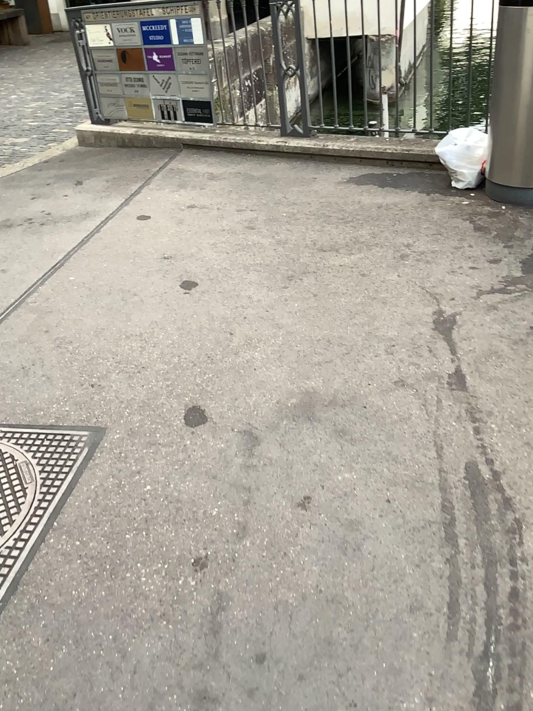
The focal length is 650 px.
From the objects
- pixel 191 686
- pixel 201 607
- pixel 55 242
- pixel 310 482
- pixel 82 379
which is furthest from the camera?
pixel 55 242

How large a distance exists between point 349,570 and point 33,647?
777 millimetres

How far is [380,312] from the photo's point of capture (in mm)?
2732

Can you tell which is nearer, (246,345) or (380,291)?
(246,345)

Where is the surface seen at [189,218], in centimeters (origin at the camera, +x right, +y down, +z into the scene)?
(-48, -85, 396)

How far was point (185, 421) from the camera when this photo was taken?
87.2 inches

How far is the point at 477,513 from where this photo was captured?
5.72ft

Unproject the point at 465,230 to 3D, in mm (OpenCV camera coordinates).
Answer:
(1036, -652, 3368)

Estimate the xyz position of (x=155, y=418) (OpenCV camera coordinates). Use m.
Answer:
(-0.39, 0.22, 2.24)

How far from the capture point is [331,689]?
53.8 inches

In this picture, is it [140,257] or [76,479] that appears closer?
[76,479]

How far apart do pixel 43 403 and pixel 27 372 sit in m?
0.25

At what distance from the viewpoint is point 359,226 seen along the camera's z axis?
358 cm

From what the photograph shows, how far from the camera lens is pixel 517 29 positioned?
3215mm

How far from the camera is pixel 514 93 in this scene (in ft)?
10.9

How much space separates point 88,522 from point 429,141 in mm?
3829

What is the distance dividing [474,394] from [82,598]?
1382 mm

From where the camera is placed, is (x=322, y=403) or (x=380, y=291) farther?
(x=380, y=291)

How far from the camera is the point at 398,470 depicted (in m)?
1.91

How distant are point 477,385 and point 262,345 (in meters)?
0.84

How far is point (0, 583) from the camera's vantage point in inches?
66.4

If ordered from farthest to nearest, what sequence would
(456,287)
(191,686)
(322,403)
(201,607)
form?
(456,287)
(322,403)
(201,607)
(191,686)

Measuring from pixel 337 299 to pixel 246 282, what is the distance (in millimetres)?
489
